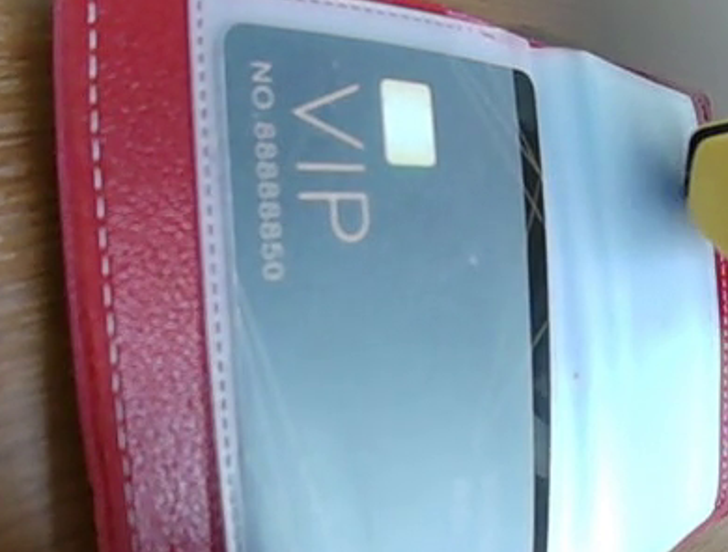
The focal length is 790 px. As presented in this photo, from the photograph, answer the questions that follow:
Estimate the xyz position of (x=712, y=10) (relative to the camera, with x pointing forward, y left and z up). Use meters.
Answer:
(0.193, -0.097, 0.076)

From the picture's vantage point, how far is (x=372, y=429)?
95mm

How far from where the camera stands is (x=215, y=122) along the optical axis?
0.084m

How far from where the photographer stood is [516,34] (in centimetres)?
11.9

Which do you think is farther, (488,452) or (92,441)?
(488,452)

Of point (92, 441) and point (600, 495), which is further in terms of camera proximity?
point (600, 495)

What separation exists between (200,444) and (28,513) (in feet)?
0.066

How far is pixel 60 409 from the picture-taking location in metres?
0.077

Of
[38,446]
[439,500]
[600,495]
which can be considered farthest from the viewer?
[600,495]

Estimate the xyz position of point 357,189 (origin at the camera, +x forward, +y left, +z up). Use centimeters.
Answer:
(9.6, 0.1, 1.1)

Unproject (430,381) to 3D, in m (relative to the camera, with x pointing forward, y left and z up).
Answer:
(0.101, -0.009, -0.013)

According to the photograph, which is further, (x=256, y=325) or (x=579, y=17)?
(x=579, y=17)

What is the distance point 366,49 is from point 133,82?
3.3 cm

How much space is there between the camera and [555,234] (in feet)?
0.392

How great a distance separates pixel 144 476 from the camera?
0.077 m

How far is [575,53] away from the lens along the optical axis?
129 mm

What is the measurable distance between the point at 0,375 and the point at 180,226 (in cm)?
2.4

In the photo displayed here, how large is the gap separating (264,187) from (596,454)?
2.91 inches

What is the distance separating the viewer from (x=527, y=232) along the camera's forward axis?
0.378 ft

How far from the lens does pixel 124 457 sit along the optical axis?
0.076m

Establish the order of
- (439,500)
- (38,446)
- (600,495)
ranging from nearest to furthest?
1. (38,446)
2. (439,500)
3. (600,495)
